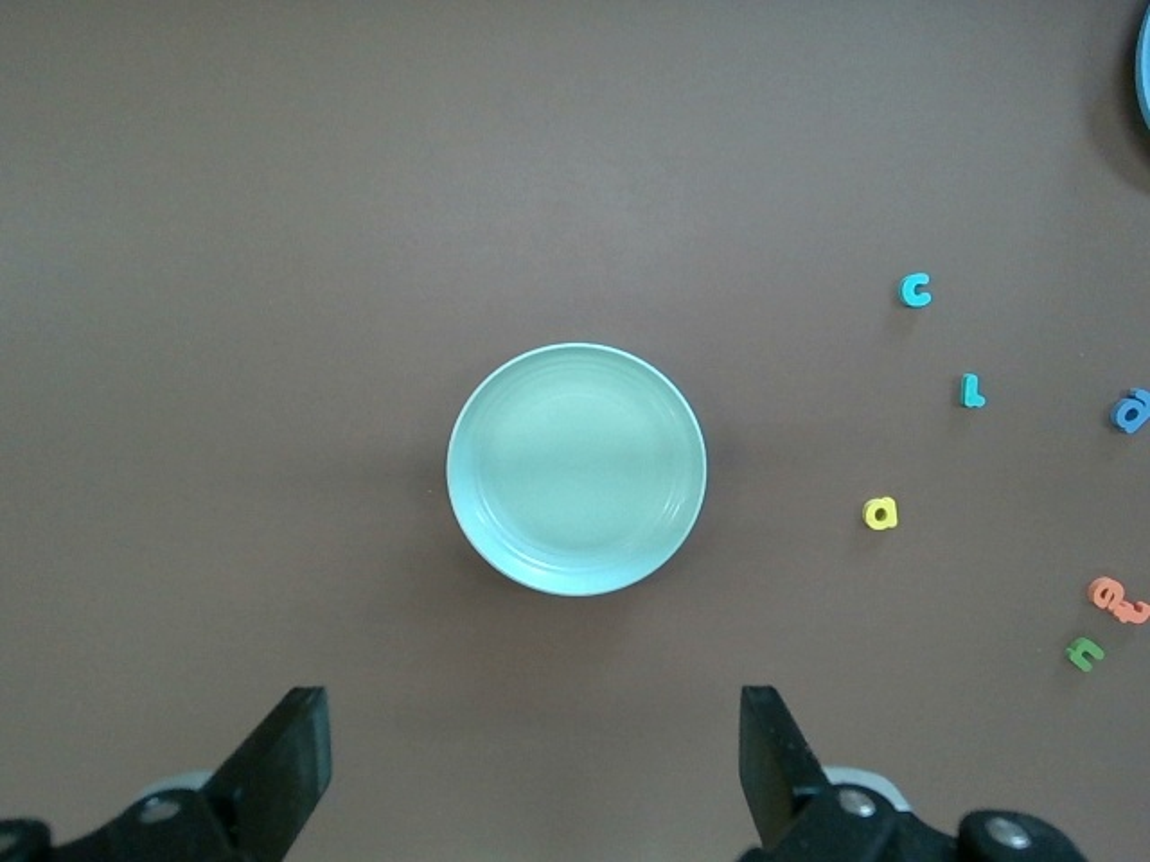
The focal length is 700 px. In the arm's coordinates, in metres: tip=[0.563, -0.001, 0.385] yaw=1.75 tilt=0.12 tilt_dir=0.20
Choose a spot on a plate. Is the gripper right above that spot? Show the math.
Plate: pixel (577, 453)
Spot straight below the gripper: (565, 417)
Offset right in the picture ≈ 0.008 m
Offset up in the picture ≈ -0.028 m
Picture right, in the arm's axes = (cos(yaw), sin(yaw)) = (cos(1.75), sin(1.75)) = (-0.178, 0.984)
Picture up, in the arm's axes = (-sin(yaw), cos(yaw)) = (-0.984, -0.178)
Move = offset right × picture right + offset up × picture up = 0.008 × (-0.178, 0.984) + (-0.028) × (-0.984, -0.178) = (0.026, 0.013) m
Goal = tip + move = (0.563, -0.001) + (0.026, 0.013) = (0.589, 0.012) m
Distance to move = √(0.026² + 0.013²) = 0.029 m
Lined up (within 0.02 m)? 0.029 ≥ 0.02, so no
